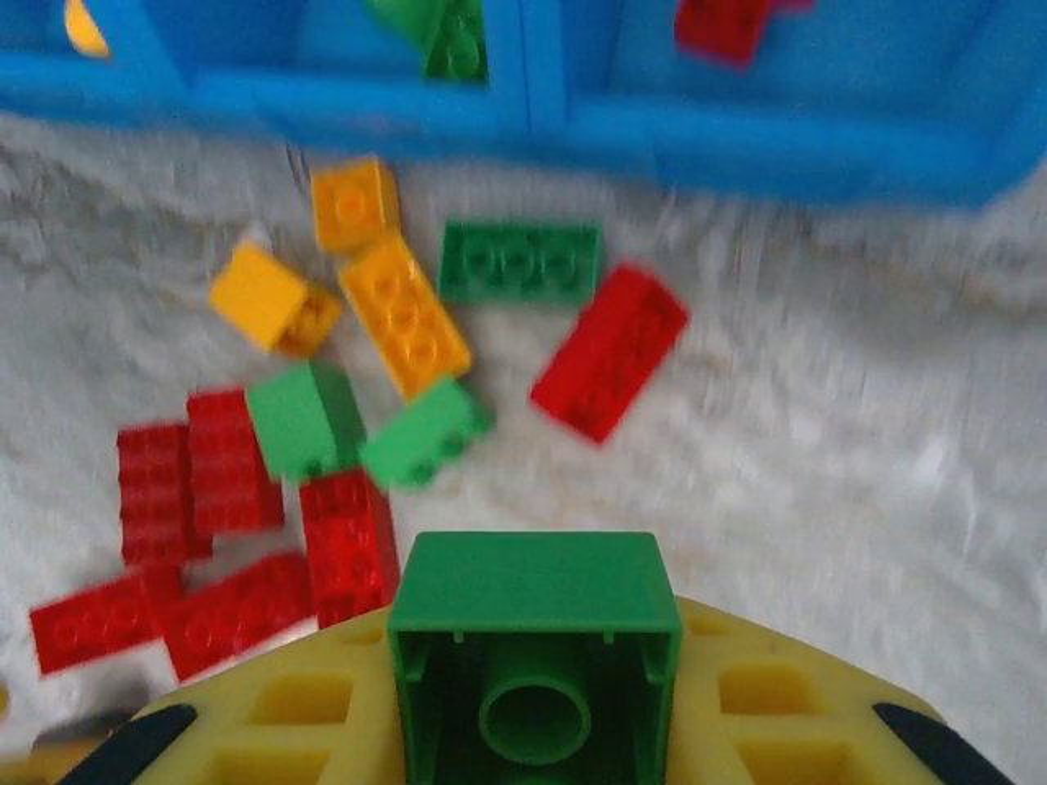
Operator: Suppose the red lego at (624, 336) is moved to where the long yellow lego at (416, 336) now sits. Which way does it go in the image, left or right?
Robot: Left.
Operator: If you cut the photo in half but wanted to keep the green brick at (306, 421), which half would you keep, left or right?
Robot: Left.
Operator: From which side of the photo should a sideways-moving cover start so that the long yellow lego at (416, 336) stays visible longer than the red lego at (624, 336), right or left?
Robot: Right.
